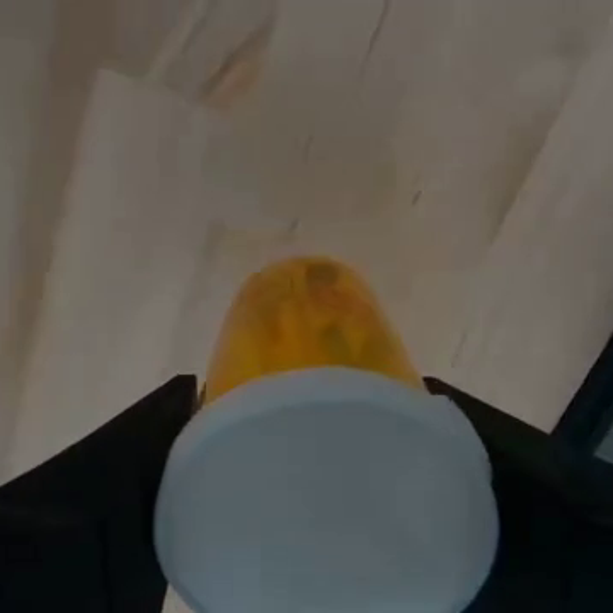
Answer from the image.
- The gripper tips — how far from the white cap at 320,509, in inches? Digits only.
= 1.6
